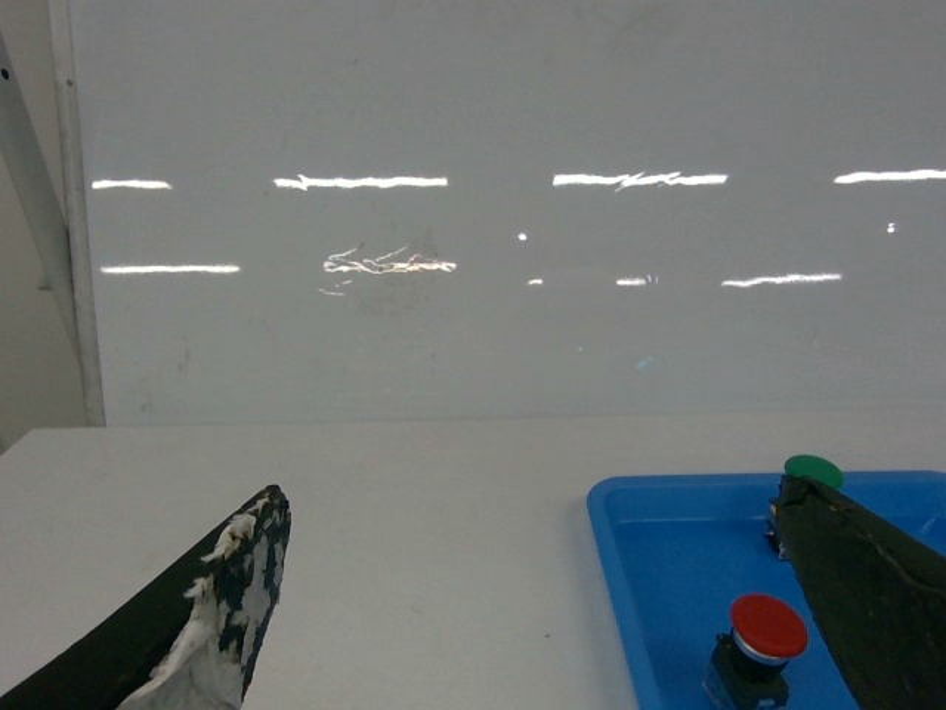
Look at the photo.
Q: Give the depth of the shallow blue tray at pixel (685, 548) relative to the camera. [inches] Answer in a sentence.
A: Its depth is about 18.0 inches.
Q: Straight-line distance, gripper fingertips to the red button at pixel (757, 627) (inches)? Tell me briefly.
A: 10.8 inches in a straight line.
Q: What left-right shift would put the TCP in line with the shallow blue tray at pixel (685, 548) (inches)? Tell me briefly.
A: Something like 5.7 inches to the right.
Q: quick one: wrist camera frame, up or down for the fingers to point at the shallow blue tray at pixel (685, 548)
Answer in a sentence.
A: Head down to aim at the shallow blue tray at pixel (685, 548).
